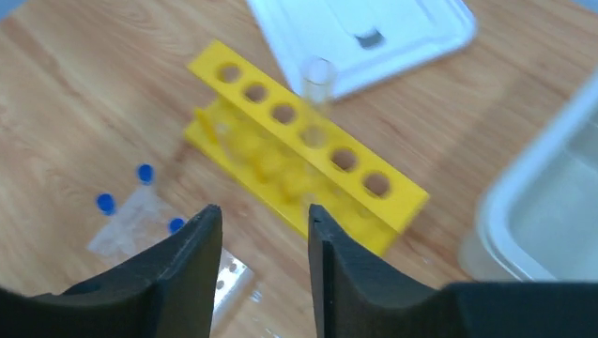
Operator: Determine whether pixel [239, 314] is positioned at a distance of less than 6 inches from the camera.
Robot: No.
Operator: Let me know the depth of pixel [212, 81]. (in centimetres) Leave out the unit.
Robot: 34.5
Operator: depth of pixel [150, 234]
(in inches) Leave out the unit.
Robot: 15.3
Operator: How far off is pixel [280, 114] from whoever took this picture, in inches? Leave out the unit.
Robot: 13.4
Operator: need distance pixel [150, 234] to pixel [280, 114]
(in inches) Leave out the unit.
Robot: 6.9
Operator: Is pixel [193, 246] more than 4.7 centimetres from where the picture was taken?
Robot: Yes.
